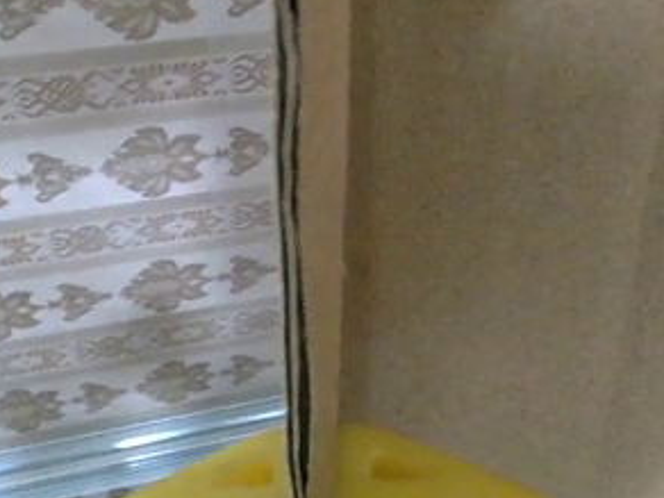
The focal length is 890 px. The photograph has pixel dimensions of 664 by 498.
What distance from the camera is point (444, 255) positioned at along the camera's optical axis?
113 millimetres

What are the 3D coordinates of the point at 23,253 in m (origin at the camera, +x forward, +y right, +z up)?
(0.646, -0.225, -0.003)

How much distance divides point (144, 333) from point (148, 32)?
31.2 centimetres

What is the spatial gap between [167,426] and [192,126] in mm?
375

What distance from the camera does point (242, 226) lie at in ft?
2.254

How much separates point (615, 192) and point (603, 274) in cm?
1.2

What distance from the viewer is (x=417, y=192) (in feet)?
0.349

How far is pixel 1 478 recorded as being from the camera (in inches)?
32.79

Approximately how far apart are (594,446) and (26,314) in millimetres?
628

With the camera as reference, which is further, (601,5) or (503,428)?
(503,428)

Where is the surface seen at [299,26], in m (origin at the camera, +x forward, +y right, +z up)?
(0.060, -0.002, 0.015)

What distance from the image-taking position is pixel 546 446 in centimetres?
13.4

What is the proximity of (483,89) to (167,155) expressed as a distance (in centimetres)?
52.2

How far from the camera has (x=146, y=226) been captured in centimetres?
65.9

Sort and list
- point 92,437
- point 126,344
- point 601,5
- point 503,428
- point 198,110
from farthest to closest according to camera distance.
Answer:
1. point 92,437
2. point 126,344
3. point 198,110
4. point 503,428
5. point 601,5

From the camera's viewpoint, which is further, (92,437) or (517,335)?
(92,437)

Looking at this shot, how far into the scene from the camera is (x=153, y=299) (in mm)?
727

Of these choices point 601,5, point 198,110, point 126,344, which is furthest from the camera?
point 126,344

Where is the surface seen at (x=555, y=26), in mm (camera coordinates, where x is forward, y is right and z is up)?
(106, 27, 27)

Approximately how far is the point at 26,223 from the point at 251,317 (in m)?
0.229

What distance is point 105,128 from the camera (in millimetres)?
575

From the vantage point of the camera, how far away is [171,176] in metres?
0.625

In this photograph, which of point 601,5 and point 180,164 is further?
point 180,164
